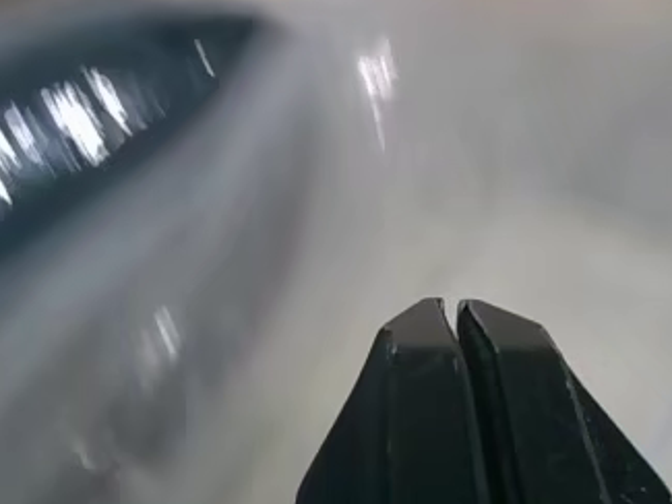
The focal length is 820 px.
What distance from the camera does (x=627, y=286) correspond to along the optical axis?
0.693 ft

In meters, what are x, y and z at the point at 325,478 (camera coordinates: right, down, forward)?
(-0.001, 0.019, 0.068)

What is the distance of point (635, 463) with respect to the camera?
0.217 feet

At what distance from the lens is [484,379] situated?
7.5cm

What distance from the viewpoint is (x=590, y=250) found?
220mm

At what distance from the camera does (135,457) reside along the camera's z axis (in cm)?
17.8

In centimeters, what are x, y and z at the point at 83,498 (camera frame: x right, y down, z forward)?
(-5.4, 5.3, 17.2)

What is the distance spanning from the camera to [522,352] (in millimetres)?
76

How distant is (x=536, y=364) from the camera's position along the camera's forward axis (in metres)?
0.074

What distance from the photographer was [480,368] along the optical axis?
3.03 inches

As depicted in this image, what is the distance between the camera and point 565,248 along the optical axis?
0.220 metres
